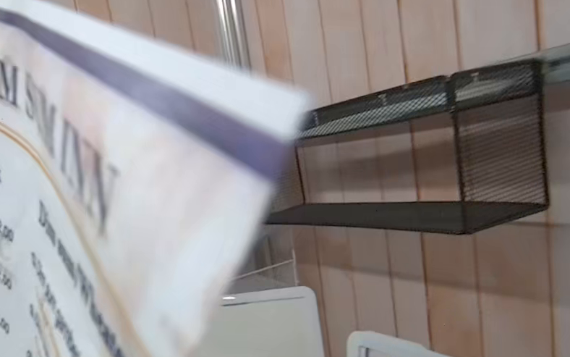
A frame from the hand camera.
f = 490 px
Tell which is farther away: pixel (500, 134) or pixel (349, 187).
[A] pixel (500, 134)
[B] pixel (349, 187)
[B] pixel (349, 187)
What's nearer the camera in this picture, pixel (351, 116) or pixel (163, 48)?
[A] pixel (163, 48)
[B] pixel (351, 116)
[A] pixel (163, 48)
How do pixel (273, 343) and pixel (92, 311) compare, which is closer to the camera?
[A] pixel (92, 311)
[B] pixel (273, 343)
[A] pixel (92, 311)
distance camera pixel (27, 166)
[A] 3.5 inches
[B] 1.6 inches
[A] 3.5 inches
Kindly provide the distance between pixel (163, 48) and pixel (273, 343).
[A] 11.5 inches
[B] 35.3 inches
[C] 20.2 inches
[C] 20.2 inches
